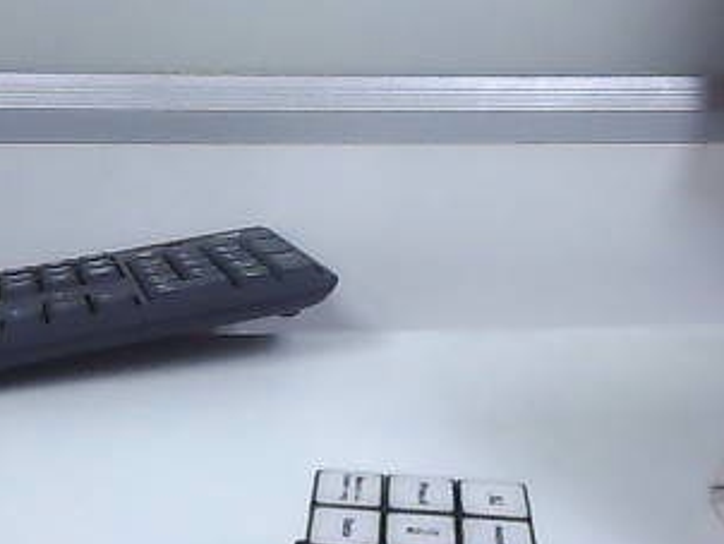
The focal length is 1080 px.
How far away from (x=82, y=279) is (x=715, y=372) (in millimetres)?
309

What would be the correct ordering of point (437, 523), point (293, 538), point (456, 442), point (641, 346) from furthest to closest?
point (641, 346) > point (456, 442) > point (293, 538) > point (437, 523)

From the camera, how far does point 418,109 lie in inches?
24.29

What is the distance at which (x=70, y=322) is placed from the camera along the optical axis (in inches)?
18.22

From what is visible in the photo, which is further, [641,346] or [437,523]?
[641,346]

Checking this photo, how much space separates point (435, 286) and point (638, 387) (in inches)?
6.54

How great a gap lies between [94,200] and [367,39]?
178 millimetres

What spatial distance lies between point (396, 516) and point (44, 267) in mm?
352

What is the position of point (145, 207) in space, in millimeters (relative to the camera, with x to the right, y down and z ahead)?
(-121, -36, 608)

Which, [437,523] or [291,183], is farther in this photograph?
[291,183]

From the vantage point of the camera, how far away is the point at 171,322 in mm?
477

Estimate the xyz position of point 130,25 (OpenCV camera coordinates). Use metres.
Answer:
(-0.127, -0.135, 0.606)

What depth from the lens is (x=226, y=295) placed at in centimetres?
48.7

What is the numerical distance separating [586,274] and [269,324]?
20.2cm

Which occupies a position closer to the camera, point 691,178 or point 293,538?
point 293,538

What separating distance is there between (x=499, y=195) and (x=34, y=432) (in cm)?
31.0

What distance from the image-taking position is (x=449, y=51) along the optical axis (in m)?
0.634

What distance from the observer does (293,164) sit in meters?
0.610

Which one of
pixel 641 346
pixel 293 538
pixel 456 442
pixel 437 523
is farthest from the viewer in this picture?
pixel 641 346

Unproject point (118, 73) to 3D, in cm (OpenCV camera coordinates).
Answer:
(-13.6, -11.1, 61.2)

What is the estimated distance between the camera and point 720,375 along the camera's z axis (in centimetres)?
52.0

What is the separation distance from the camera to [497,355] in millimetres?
530

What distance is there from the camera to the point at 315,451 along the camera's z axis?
16.66 inches
